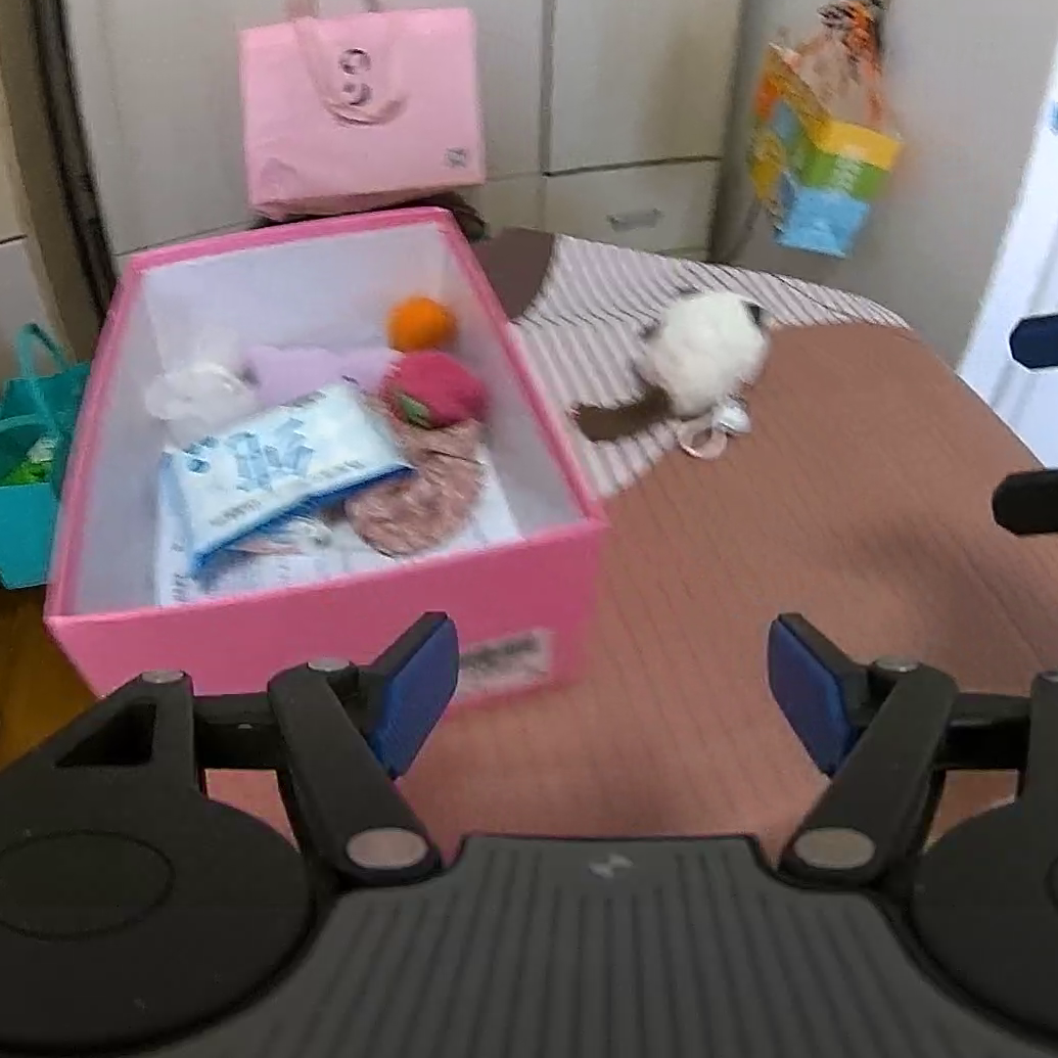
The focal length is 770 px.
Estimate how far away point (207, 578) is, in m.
0.354
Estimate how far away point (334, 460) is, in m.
0.372
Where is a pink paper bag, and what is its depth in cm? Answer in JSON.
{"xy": [361, 111], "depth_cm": 89.1}
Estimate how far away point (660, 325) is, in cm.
48.1
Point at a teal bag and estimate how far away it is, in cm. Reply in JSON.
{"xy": [9, 490], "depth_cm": 76.0}
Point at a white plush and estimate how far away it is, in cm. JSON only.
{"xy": [707, 347], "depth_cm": 46.2}
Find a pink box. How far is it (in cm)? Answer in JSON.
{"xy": [321, 282], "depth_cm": 45.6}
